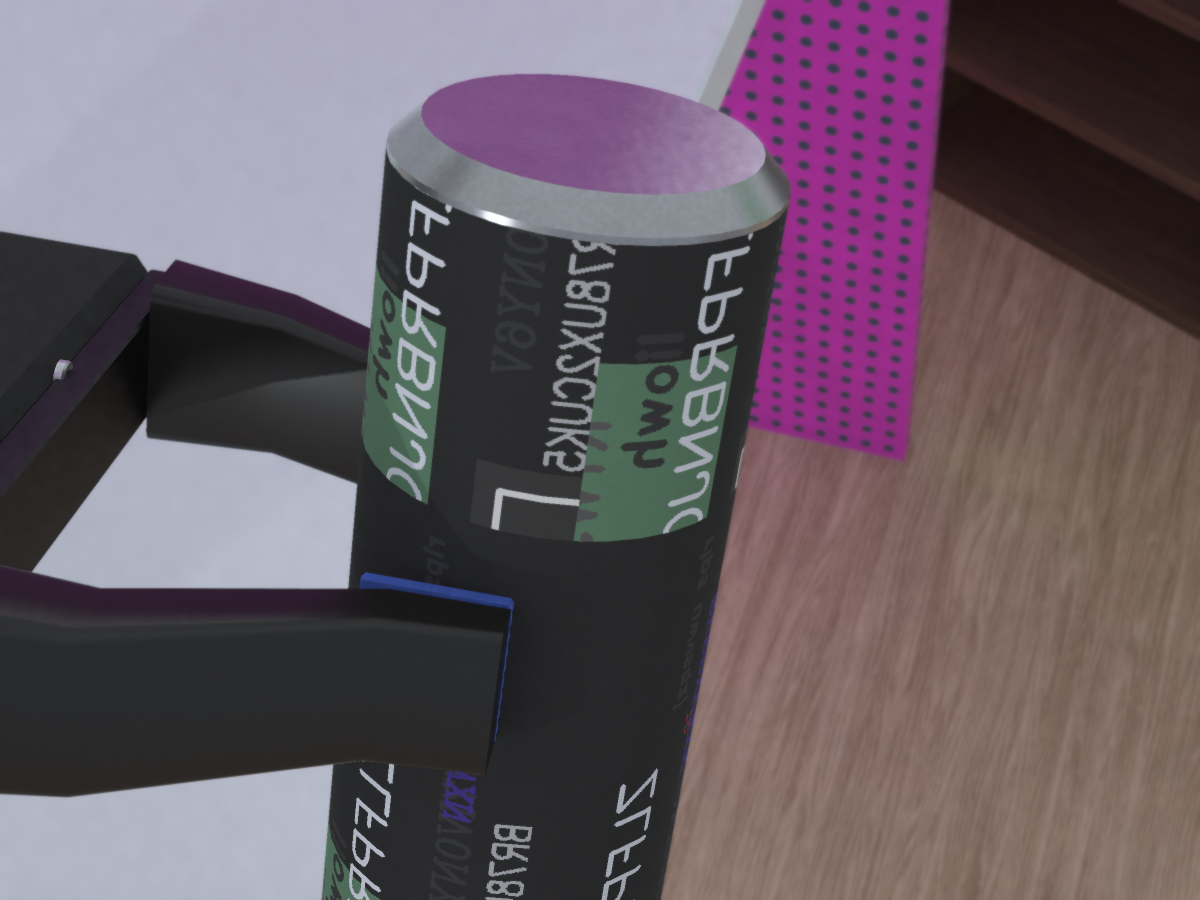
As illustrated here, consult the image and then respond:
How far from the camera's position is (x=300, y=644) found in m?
0.253

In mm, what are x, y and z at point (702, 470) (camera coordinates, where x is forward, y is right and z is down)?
(265, 13, 3)

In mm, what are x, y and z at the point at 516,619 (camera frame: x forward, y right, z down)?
(266, -11, 22)

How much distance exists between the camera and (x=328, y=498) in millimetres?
618

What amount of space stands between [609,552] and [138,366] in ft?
0.341

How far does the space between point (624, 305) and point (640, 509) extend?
0.097 ft

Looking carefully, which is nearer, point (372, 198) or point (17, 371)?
point (17, 371)

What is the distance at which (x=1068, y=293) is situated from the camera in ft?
5.432

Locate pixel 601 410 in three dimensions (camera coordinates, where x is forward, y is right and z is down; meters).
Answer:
(0.252, 0.000, -0.005)

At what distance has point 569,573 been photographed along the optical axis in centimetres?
26.3

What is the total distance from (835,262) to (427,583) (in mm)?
1172

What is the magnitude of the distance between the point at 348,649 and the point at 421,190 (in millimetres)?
58

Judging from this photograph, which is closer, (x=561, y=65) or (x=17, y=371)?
(x=17, y=371)

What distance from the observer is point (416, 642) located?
25.7 centimetres

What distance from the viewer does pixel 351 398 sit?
32.6cm

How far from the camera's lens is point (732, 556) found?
152.2 centimetres

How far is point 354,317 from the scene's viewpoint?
661 mm

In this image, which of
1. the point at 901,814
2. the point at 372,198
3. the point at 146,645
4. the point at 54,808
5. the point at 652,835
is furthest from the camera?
the point at 901,814

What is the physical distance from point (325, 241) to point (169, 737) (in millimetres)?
444

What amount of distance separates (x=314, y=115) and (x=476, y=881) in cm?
47.8

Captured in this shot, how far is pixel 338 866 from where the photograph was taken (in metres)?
0.303

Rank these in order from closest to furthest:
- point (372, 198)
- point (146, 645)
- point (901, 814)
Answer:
point (146, 645)
point (372, 198)
point (901, 814)

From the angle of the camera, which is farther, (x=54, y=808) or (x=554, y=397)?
(x=54, y=808)
